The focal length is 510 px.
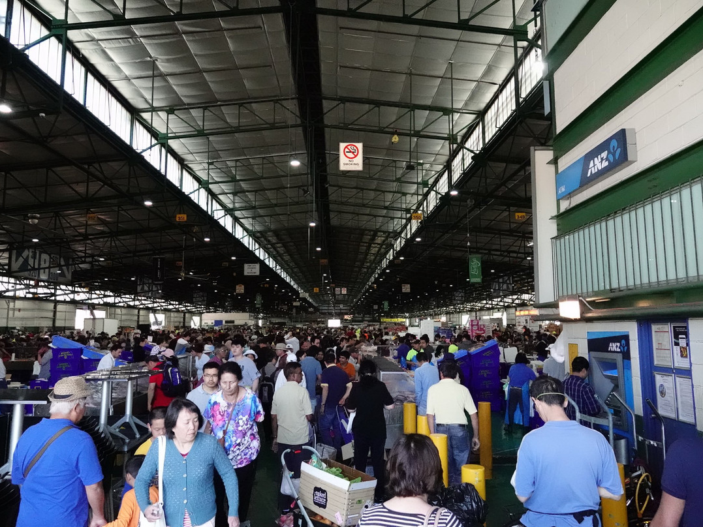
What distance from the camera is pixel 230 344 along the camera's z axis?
13.7 m

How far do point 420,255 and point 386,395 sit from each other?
23545 mm

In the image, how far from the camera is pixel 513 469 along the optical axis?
303 inches

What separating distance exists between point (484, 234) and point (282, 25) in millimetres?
19187

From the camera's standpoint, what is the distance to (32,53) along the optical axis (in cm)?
1135

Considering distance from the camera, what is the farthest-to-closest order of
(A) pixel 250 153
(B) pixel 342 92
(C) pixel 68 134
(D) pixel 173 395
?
1. (A) pixel 250 153
2. (B) pixel 342 92
3. (C) pixel 68 134
4. (D) pixel 173 395

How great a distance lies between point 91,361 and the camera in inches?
520

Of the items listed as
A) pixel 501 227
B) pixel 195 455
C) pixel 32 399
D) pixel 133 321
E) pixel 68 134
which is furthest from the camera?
pixel 133 321

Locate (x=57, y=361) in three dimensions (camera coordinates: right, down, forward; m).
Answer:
(-7.29, 2.43, 12.61)

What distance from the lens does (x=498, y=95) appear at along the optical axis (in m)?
15.2

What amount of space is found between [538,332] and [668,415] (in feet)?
69.3

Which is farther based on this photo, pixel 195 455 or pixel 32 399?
pixel 32 399

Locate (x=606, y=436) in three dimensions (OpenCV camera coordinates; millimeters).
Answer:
(2997, 2035, 5975)

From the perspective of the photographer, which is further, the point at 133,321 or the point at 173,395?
the point at 133,321

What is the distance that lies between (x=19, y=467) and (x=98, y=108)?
1329 centimetres

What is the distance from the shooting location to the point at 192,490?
125 inches

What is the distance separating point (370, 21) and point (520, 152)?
675 cm

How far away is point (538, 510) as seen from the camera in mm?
3163

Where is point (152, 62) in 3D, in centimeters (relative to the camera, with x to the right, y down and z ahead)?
(-545, -551, 1393)

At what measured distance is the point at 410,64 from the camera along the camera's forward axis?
14.2 meters

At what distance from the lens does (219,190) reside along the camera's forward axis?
2579 centimetres

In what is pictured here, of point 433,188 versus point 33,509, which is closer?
point 33,509

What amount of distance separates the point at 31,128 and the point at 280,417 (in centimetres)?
1203
